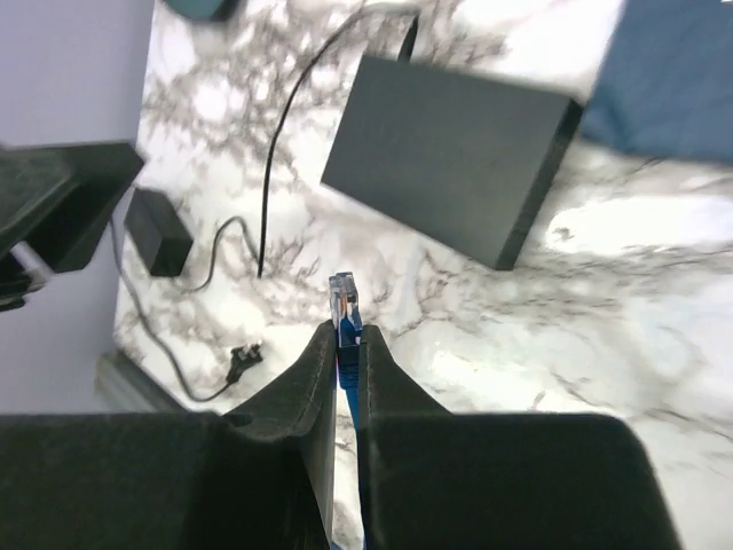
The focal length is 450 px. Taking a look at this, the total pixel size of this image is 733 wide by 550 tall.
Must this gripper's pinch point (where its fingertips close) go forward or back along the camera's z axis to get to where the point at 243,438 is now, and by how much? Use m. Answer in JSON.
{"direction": "back", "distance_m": 0.109}

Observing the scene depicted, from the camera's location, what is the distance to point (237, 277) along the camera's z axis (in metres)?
0.46

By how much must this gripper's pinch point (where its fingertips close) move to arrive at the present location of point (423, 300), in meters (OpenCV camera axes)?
(0.043, -0.004, 0.160)

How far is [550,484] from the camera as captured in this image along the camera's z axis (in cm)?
3.1

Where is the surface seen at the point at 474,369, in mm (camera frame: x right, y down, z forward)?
(66, 58, 282)

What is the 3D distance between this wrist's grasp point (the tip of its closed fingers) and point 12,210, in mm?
131

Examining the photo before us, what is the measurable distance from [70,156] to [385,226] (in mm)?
198

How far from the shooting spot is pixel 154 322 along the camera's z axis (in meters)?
0.58

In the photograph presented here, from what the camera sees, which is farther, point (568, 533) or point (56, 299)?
point (56, 299)

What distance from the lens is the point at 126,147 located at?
199 mm

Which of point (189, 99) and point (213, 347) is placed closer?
point (213, 347)

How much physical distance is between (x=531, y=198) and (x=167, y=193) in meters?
0.47

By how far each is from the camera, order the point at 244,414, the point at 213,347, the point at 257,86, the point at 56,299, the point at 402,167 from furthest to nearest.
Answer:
the point at 56,299 > the point at 213,347 > the point at 257,86 > the point at 402,167 > the point at 244,414

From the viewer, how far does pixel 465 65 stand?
11.43 inches

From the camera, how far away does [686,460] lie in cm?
20.9

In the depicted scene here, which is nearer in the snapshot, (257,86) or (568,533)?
(568,533)

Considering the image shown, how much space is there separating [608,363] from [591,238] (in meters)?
0.07

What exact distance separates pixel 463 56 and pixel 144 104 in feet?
1.66

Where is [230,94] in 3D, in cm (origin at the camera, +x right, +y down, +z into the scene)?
(-14.7, -19.4, 47.4)

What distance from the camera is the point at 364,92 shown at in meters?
0.31

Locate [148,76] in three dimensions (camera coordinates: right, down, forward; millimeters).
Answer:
(-306, -278, 615)

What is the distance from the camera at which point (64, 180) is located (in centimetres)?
19.4

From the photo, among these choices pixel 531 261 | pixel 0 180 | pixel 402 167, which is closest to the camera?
pixel 0 180

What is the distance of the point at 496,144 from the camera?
24.8 centimetres

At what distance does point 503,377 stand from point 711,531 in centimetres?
11.5

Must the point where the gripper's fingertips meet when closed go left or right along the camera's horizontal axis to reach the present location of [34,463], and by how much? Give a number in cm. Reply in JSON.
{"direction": "left", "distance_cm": 1.8}

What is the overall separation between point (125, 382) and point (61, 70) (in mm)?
427
